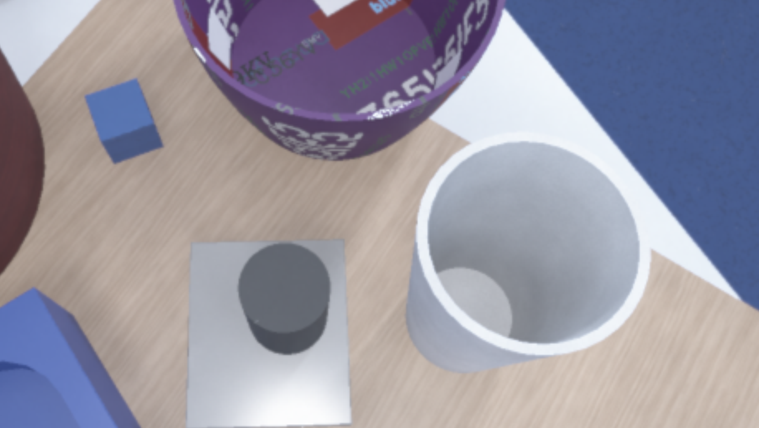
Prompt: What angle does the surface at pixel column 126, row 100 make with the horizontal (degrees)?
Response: 0

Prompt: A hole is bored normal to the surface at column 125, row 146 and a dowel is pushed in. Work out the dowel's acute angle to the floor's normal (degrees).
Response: 90

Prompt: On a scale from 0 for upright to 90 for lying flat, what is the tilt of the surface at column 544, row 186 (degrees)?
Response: 6

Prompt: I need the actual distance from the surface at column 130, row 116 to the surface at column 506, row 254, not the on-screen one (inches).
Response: 6

